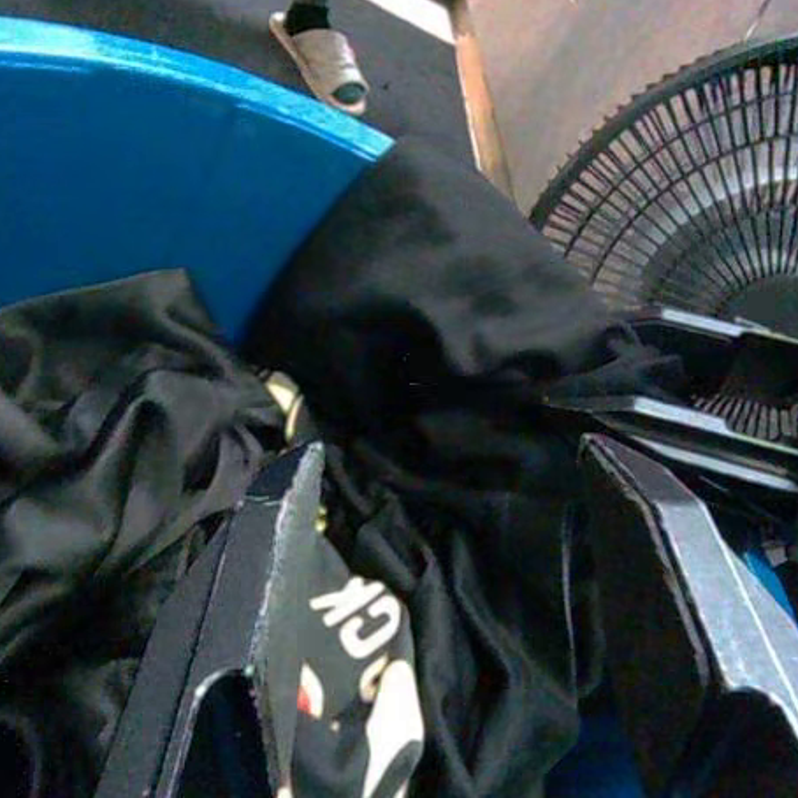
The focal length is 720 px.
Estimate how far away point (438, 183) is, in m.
0.24
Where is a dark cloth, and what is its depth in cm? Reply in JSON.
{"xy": [429, 324], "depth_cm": 23.9}
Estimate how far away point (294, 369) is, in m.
0.27
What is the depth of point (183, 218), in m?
0.24
